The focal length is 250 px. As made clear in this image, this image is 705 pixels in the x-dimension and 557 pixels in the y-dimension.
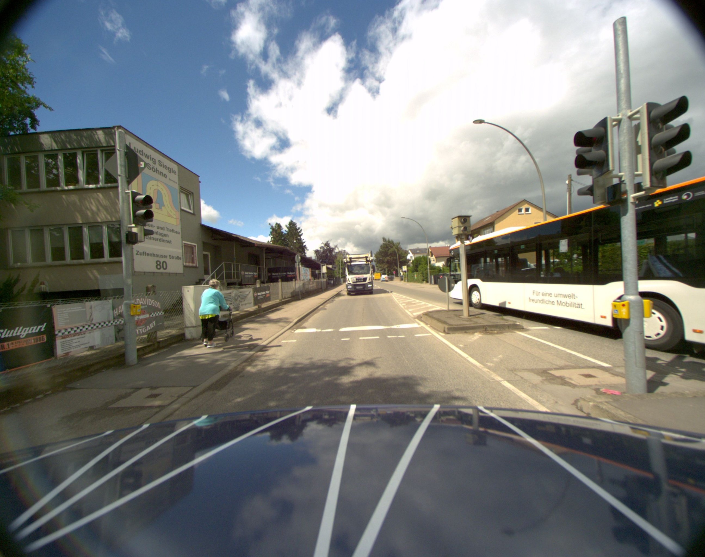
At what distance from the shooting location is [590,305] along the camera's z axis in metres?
5.41

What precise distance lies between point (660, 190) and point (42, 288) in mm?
18396

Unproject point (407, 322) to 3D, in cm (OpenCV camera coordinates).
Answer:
(189, 145, 880)

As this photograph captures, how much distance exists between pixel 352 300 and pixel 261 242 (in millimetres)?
8637

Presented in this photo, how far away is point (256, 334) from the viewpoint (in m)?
7.53

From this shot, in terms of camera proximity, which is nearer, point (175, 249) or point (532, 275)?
point (532, 275)

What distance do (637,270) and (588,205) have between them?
0.87 metres

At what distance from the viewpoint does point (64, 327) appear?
3830mm

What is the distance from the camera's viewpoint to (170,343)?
6013mm

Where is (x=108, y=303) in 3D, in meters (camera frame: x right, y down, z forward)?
(-10.59, 0.95, 10.69)

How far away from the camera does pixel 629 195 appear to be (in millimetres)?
2663

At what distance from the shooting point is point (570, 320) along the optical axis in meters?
5.93

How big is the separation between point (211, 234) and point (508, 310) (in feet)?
57.4

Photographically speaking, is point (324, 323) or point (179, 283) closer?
point (324, 323)

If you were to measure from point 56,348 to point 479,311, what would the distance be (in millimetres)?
11705

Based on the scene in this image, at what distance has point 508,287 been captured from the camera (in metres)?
8.10

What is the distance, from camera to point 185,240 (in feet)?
46.5

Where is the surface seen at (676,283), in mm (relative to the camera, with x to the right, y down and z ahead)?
(5290, 42, 4054)

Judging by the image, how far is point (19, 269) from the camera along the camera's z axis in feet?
35.6

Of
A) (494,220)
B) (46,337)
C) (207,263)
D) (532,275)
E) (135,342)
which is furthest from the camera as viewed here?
(494,220)

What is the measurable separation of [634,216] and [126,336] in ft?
24.6

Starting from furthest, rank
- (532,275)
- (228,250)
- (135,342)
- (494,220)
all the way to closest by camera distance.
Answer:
(494,220)
(228,250)
(532,275)
(135,342)

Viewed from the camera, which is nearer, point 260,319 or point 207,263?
point 260,319
